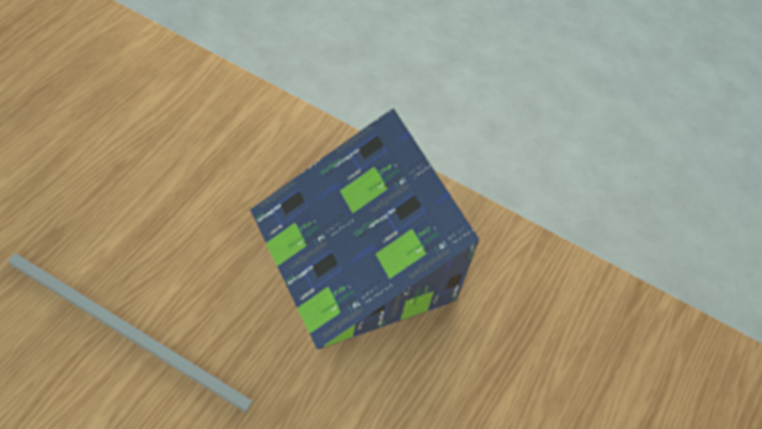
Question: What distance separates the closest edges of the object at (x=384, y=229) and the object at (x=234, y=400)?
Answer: About 6.6 cm.

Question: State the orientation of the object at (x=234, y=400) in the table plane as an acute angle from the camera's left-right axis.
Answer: About 29°.

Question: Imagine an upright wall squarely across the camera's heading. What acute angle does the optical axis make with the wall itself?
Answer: About 38°.

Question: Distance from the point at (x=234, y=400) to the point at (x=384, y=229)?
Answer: About 17.1 cm.

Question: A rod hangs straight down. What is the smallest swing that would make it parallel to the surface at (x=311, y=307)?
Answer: About 56°.

